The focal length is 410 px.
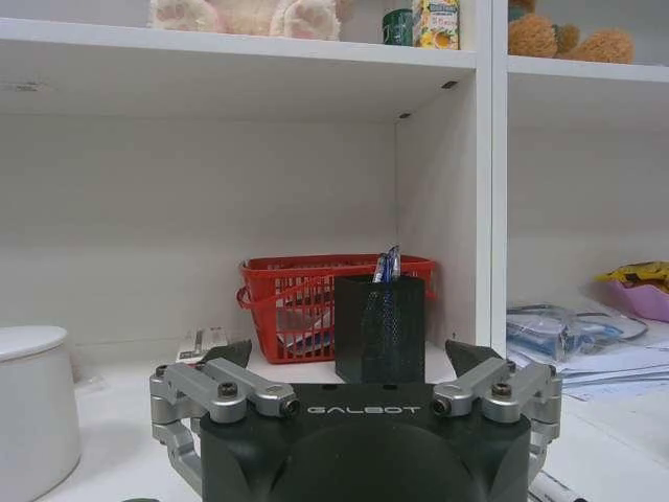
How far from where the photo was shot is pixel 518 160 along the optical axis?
71.0cm

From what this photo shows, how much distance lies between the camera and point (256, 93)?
493mm

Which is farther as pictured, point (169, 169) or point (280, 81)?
point (169, 169)

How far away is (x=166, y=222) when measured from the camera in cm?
59.8

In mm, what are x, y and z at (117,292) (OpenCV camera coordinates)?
(-308, 55, 590)

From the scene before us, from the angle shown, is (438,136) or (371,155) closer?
(438,136)

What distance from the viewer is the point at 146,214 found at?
1.940 feet

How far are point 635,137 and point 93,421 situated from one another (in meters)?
0.94

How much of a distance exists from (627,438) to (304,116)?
52.0 cm

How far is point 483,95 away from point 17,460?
19.40 inches

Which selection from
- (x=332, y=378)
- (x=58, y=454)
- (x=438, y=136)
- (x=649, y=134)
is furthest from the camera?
(x=649, y=134)

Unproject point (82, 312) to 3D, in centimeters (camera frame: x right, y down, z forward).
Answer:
(-35.5, 8.3, 58.1)

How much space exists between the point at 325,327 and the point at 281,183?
0.25 m

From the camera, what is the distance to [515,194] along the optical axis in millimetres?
714

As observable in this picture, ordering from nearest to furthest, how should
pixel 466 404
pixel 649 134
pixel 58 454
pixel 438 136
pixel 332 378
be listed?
pixel 466 404, pixel 58 454, pixel 332 378, pixel 438 136, pixel 649 134

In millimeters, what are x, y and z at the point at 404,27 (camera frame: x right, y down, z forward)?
(91, -281, 503)

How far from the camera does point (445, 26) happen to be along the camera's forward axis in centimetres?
45.2

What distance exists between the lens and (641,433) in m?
0.31

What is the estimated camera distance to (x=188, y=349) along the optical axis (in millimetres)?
475

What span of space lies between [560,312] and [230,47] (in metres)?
0.46

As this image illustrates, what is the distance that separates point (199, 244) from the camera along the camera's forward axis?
1.998 feet

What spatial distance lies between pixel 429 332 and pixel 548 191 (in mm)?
371

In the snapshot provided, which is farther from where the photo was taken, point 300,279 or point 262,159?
point 262,159
